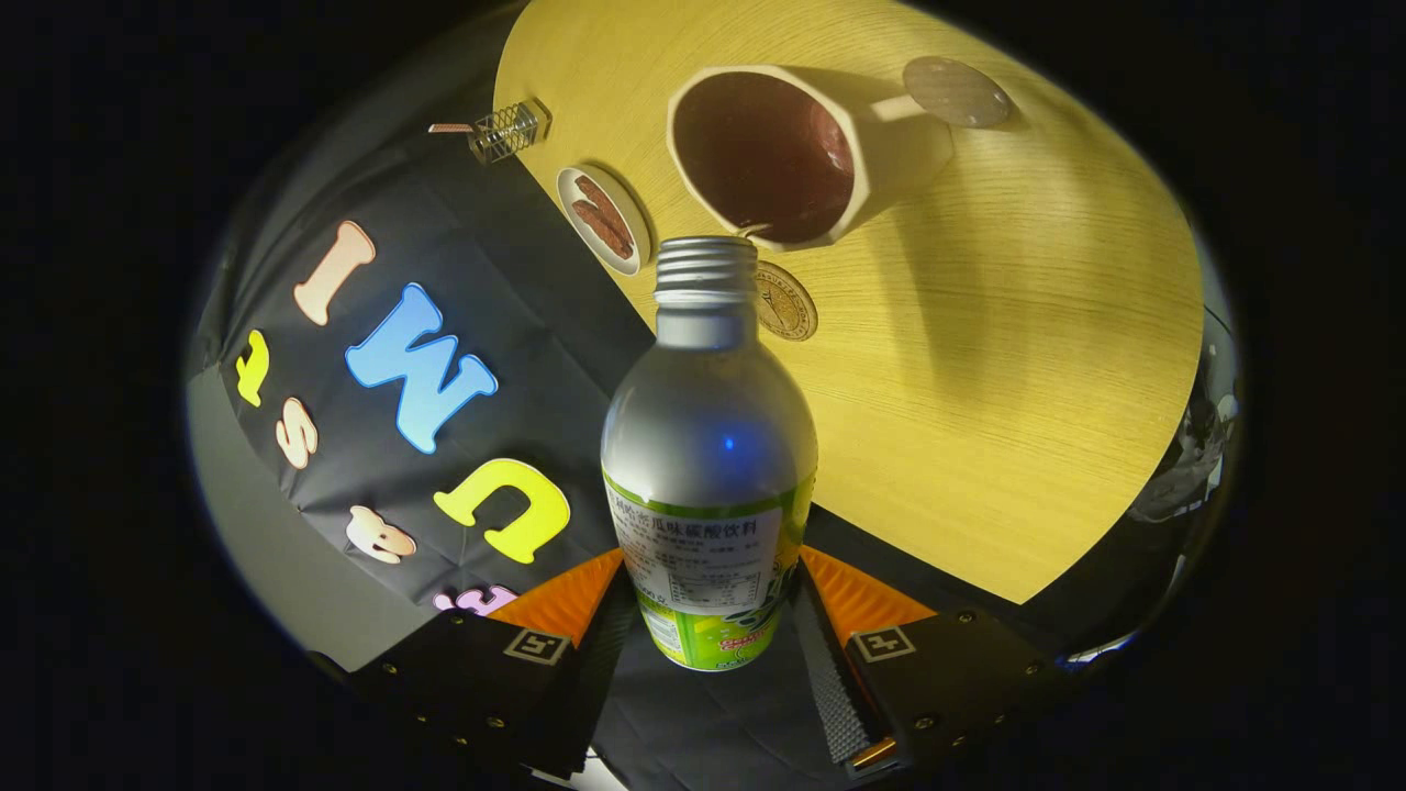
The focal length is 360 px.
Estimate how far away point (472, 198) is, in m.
0.520
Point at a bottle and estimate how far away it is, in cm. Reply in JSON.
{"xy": [709, 461], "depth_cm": 8.0}
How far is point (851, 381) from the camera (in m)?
0.356
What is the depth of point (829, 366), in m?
0.366
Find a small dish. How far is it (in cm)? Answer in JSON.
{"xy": [602, 218], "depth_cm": 40.1}
